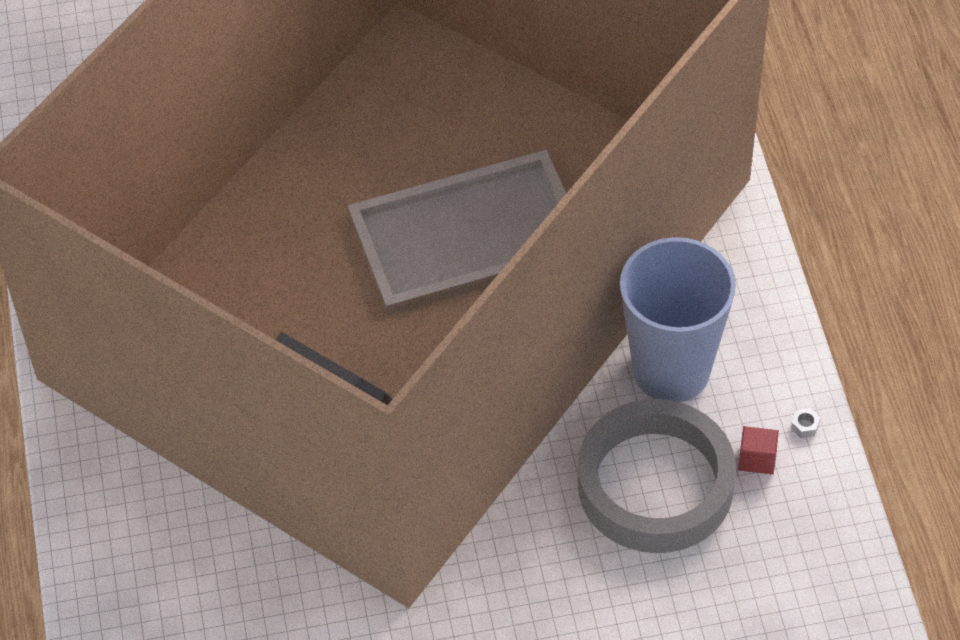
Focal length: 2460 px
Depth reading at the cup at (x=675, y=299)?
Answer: It's roughly 1.58 m from the lens.
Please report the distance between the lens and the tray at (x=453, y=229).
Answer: Looks like 1.66 m.
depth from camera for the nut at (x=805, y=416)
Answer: Maybe 1.57 m.
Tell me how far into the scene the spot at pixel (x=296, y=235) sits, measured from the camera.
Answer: Somewhere near 1.66 m.
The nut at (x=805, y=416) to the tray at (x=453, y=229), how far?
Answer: Somewhere around 0.27 m.
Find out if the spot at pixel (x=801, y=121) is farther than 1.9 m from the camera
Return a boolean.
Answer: True
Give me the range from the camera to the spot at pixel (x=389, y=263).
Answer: The spot at pixel (x=389, y=263) sits about 1.64 m away.
